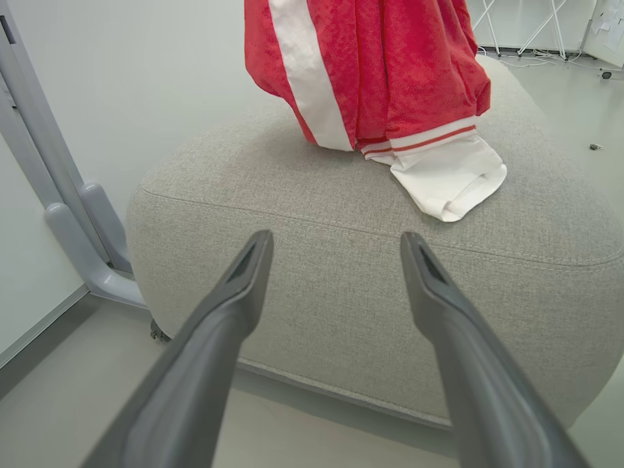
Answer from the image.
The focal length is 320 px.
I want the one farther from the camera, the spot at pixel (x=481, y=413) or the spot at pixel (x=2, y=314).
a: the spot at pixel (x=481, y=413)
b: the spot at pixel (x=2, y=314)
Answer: b: the spot at pixel (x=2, y=314)
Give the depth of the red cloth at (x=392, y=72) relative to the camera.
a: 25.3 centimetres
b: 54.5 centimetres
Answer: a: 25.3 centimetres
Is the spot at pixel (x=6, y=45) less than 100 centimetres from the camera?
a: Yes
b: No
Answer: a: Yes
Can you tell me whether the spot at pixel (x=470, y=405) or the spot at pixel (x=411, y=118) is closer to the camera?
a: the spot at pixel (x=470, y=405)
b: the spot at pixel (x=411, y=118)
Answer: a: the spot at pixel (x=470, y=405)
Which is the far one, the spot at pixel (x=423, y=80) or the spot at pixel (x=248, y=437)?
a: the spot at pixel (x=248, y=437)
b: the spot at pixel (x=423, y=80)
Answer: a: the spot at pixel (x=248, y=437)
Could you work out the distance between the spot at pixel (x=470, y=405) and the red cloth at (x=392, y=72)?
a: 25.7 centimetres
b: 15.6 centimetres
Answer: a: 25.7 centimetres
